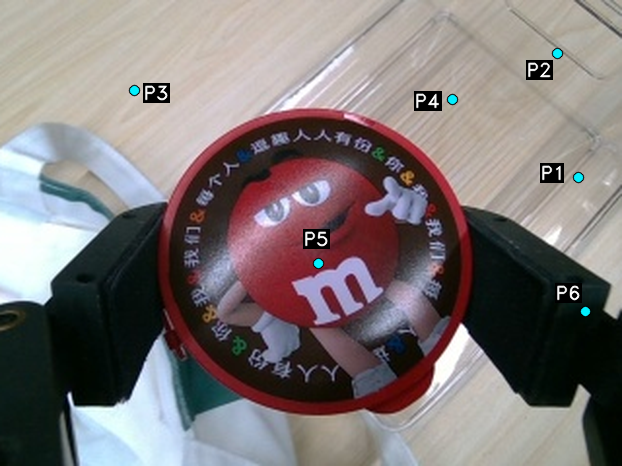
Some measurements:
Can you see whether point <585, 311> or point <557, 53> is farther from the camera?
Point <557, 53>
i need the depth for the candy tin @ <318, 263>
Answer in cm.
About 8.5 centimeters
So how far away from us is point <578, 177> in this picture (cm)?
About 31.1 centimeters
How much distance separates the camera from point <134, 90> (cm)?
About 30.2 centimeters
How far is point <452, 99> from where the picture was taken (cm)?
About 31.6 centimeters
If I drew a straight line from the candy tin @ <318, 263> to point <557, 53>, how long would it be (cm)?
About 33.9 centimeters
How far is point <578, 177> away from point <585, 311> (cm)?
About 28.2 centimeters
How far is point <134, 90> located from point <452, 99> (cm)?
About 23.3 centimeters
